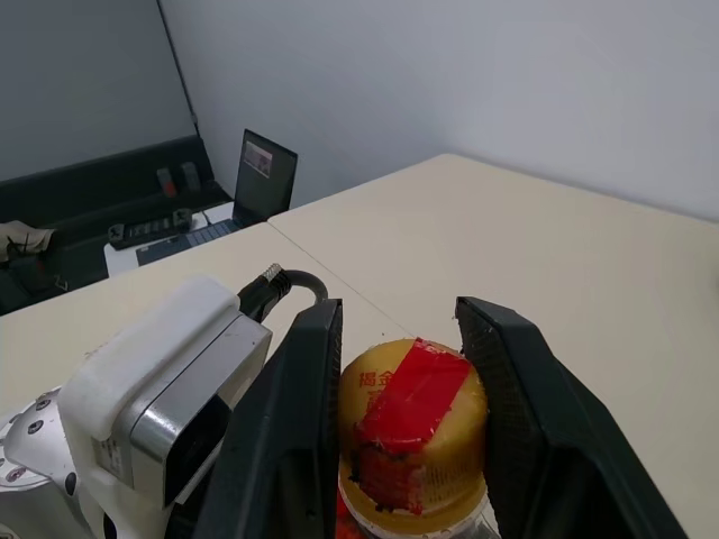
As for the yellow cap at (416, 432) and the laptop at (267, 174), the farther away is the laptop.
